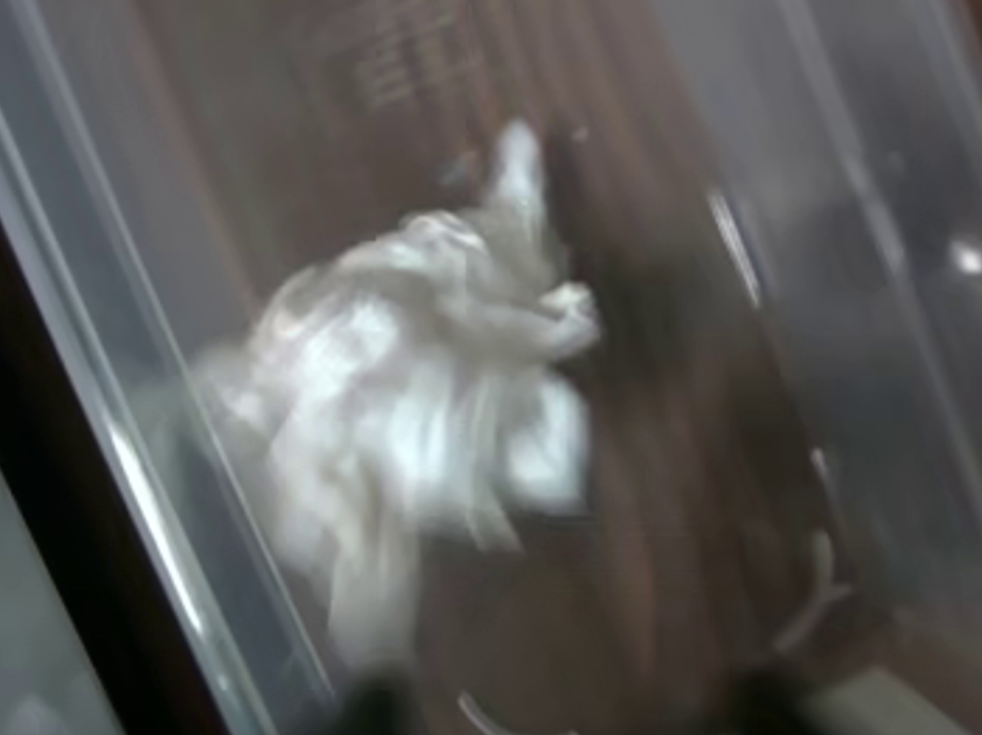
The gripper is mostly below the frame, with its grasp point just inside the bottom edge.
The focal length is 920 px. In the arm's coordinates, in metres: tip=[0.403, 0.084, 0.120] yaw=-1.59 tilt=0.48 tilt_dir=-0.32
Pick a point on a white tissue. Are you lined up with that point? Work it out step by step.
White tissue: pixel (397, 413)
Spot straight below the gripper: (480, 527)
Gap right in the picture: about -0.020 m
Gap up in the picture: about 0.029 m
Picture right, in the arm's axes = (cos(yaw), sin(yaw)) = (cos(-1.59), sin(-1.59)) = (-0.019, -1.000)
Picture up, in the arm's axes = (-sin(yaw), cos(yaw)) = (1.000, -0.019)
Move = gap right * picture right + gap up * picture up = -0.020 * (-0.019, -1.000) + 0.029 * (1.000, -0.019) = (0.029, 0.019) m
New position = tip + move = (0.403, 0.084) + (0.029, 0.019) = (0.432, 0.103) m
Distance to move = sqrt(0.029^2 + 0.019^2) = 0.035 m
Lined up (within 0.02 m)? 0.035 >= 0.02, so no
